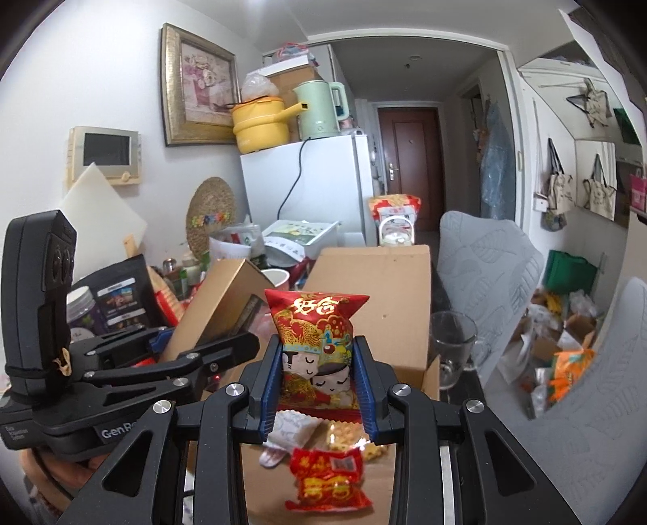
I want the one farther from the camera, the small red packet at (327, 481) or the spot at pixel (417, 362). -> the spot at pixel (417, 362)
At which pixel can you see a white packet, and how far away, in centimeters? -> (289, 434), 26.7cm
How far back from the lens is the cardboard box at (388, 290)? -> 40.0cm
